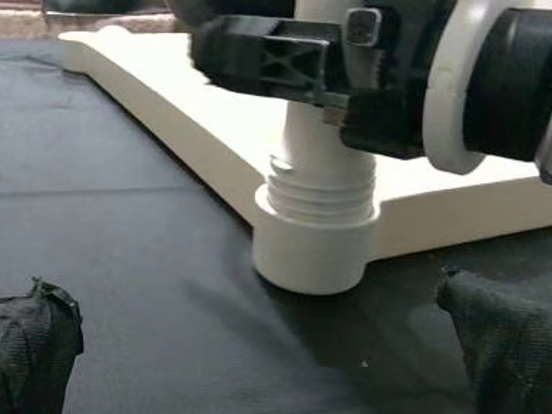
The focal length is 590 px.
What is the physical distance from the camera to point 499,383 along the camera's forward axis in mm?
87

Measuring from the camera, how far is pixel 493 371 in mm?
89

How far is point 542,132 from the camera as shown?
17.2 centimetres

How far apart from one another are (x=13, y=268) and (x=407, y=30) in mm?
195

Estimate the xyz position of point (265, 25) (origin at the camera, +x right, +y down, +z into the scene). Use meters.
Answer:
(-0.004, -0.058, 0.190)

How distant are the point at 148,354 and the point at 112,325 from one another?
0.079 feet

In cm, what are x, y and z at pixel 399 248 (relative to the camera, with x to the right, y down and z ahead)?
(6.1, 2.1, 29.1)

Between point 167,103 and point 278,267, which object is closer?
point 278,267

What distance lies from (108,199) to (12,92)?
275mm

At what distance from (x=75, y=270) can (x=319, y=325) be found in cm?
11.5

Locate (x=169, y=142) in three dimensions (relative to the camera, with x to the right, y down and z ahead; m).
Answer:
(-0.076, -0.046, 0.413)

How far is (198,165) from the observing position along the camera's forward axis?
36.8 cm

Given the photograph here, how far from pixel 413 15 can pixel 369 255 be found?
117 millimetres

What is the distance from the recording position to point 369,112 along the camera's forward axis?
0.181 m

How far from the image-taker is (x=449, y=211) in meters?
0.293

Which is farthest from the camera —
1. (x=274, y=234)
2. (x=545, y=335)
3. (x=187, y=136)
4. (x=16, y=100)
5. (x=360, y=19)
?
(x=16, y=100)

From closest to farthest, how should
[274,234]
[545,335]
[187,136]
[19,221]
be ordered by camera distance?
[545,335]
[274,234]
[19,221]
[187,136]

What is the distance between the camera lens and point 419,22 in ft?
0.572

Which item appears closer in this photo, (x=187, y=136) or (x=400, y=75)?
(x=400, y=75)

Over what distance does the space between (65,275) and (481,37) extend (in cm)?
19.1

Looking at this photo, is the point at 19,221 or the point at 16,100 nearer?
the point at 19,221

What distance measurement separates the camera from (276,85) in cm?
18.9

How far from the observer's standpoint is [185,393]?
0.193m
